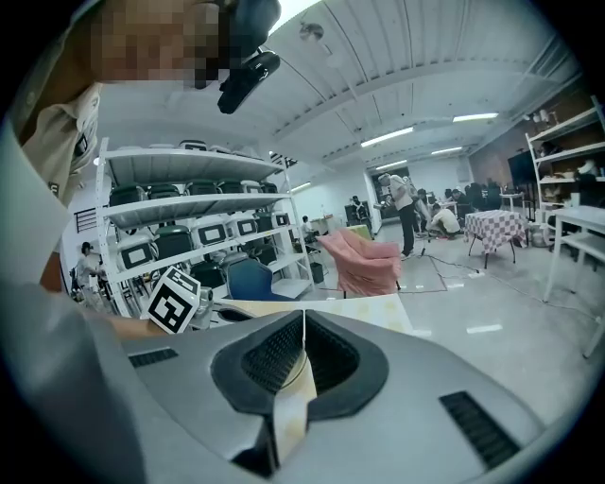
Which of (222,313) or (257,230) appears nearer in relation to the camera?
(222,313)

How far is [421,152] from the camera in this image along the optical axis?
149.26 inches

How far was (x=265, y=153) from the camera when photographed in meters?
2.26

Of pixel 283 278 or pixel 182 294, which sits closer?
pixel 182 294

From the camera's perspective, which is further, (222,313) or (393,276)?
(393,276)

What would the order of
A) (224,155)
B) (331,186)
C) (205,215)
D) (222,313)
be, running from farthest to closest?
(331,186) → (205,215) → (224,155) → (222,313)

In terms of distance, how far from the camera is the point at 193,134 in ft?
4.93

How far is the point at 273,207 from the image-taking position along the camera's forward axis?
2.20 metres

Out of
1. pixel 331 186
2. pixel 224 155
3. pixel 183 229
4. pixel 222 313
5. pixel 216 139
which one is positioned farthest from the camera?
pixel 331 186

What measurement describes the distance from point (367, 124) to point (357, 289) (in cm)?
346.6

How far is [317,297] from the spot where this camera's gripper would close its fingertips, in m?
1.98

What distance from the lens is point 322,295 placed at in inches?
76.33

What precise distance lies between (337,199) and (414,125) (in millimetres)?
3346

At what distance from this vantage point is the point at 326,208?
17.279ft

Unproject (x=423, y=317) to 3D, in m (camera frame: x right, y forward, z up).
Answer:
(1.092, 0.984, -0.718)

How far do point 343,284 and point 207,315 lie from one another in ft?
4.17

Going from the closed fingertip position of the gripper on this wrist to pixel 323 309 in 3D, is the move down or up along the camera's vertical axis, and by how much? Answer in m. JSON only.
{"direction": "down", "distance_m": 0.155}

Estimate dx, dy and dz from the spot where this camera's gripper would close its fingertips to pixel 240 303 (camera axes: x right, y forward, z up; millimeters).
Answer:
(-268, 438, -223)

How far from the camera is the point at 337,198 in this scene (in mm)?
4997

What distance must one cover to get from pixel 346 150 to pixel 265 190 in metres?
3.23

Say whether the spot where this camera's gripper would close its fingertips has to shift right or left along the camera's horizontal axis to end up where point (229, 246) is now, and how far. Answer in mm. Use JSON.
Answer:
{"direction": "left", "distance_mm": 660}

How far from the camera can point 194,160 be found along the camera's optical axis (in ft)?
3.31

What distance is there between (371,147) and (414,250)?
3.38 meters

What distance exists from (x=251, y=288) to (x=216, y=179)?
1.43 metres

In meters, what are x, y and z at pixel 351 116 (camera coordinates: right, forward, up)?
(0.920, 2.253, 2.457)

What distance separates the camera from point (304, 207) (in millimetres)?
5663

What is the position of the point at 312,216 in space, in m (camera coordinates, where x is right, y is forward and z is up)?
(0.287, 5.601, 0.927)
